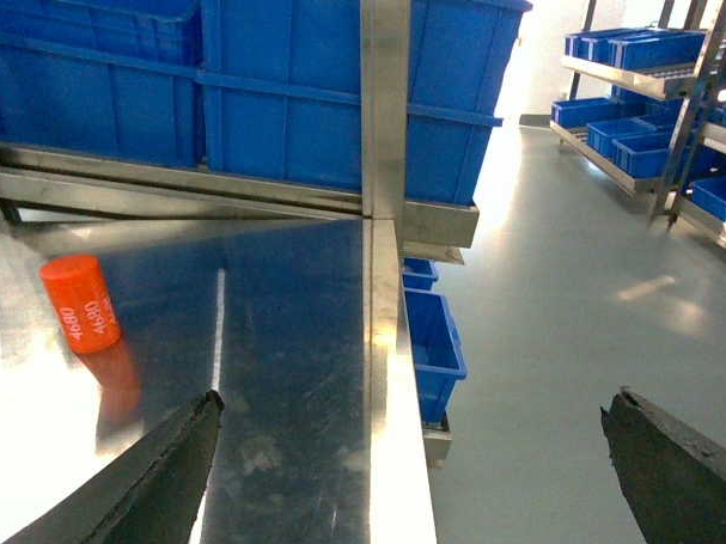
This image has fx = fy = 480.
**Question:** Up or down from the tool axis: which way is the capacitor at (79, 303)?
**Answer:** Down

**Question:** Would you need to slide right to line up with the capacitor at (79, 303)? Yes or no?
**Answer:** No

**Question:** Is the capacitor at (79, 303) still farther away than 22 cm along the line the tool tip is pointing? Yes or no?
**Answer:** Yes

